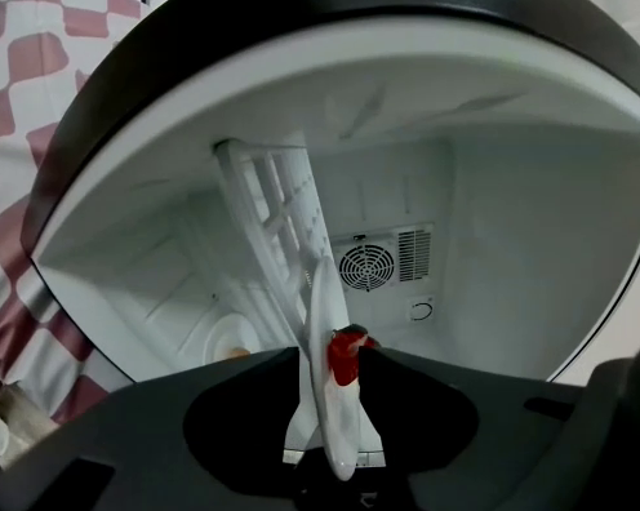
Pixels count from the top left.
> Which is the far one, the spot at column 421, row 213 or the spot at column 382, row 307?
spot at column 382, row 307
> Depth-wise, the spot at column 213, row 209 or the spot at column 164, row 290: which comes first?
spot at column 164, row 290
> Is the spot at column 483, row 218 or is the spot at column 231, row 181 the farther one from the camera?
spot at column 483, row 218
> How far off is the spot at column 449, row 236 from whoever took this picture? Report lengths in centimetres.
24.3
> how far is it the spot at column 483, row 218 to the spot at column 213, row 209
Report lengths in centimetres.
34.0
